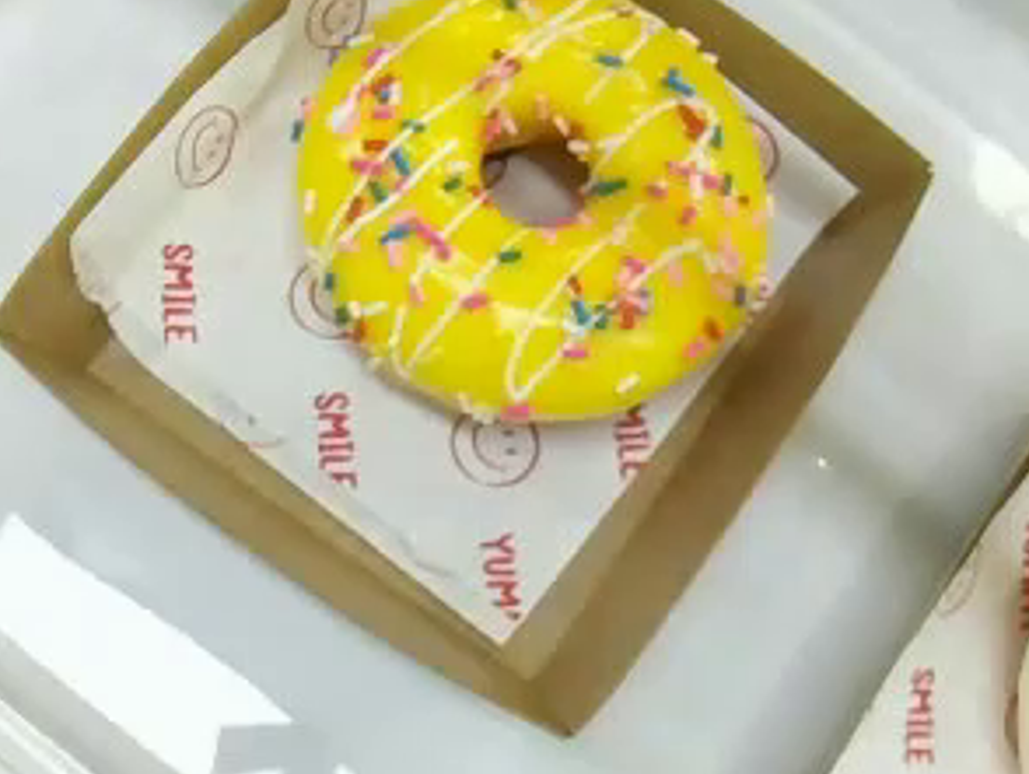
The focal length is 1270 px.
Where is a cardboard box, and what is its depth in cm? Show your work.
Pixel: (589, 628)
Edges: (186, 68), (764, 468)
Size in the image = sqrt((764 - 186)^2 + (468 - 68)^2) = 703 px
Actual size ≈ 13.6 cm
Depth = focal length * actual size / size in the image = 1270 * 13.6 / 703 = 24.6 cm
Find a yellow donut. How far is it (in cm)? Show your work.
Pixel: (509, 320)
Edges: (302, 194), (764, 194)
Size in the image = 764 - 302 = 462 px
Actual size ≈ 8.9 cm
Depth = focal length * actual size / size in the image = 1270 * 8.9 / 462 = 24.5 cm
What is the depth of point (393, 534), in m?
0.249
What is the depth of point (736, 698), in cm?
25.1
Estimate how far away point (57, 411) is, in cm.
24.5
